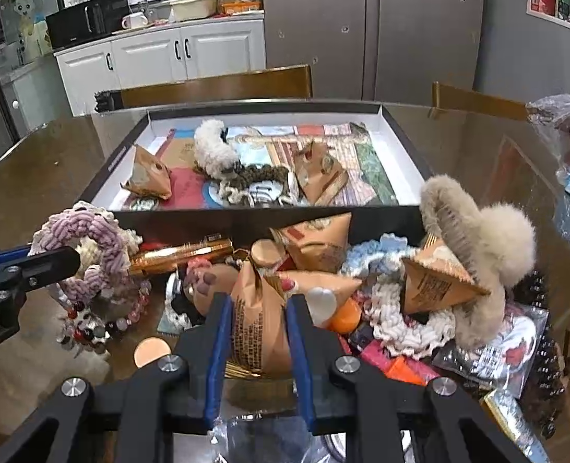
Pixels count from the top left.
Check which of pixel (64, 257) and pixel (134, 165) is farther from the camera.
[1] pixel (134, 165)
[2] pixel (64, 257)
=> [1]
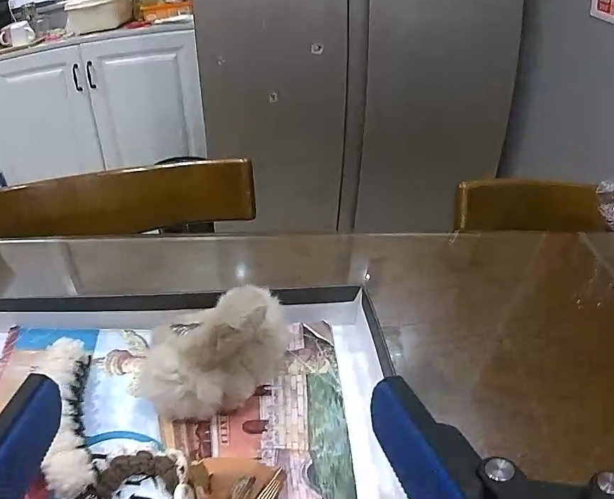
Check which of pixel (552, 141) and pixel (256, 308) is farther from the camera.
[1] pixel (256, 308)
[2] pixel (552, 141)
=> [2]
